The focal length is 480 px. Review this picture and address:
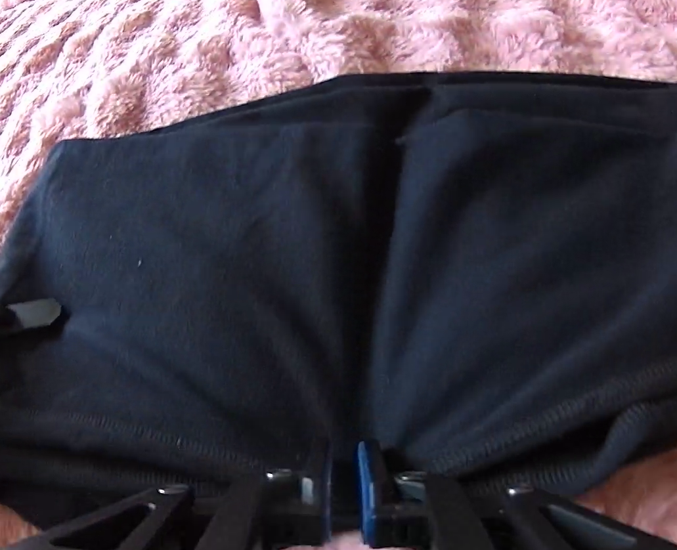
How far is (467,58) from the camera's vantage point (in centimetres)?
27.3

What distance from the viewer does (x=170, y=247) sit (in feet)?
0.70

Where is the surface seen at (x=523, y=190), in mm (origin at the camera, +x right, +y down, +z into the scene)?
(74, -35, 187)

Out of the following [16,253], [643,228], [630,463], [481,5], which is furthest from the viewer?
[481,5]

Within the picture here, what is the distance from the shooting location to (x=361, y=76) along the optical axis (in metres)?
0.25

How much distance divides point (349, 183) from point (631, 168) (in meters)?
0.12

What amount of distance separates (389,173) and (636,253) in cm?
10.7

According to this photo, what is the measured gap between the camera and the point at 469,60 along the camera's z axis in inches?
10.72

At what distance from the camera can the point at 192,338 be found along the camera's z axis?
0.19 metres

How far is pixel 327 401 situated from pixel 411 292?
0.163 feet

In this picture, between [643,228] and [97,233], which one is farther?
[97,233]

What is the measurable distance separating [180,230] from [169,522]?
165 millimetres

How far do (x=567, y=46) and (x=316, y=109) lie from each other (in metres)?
0.17

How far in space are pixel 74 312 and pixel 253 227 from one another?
0.326ft

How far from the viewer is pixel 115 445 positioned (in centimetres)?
14.7

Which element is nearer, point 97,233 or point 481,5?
point 97,233

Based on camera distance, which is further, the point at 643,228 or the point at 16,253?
the point at 16,253

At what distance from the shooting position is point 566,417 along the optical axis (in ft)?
0.42

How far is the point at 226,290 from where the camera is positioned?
195 mm

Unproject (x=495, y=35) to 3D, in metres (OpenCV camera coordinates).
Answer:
(0.101, -0.160, 0.288)

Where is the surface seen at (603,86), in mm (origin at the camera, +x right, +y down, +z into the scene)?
(140, -106, 226)

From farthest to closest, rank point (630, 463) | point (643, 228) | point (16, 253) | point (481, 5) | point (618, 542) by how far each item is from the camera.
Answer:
1. point (481, 5)
2. point (16, 253)
3. point (643, 228)
4. point (630, 463)
5. point (618, 542)

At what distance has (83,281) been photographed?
0.22 m
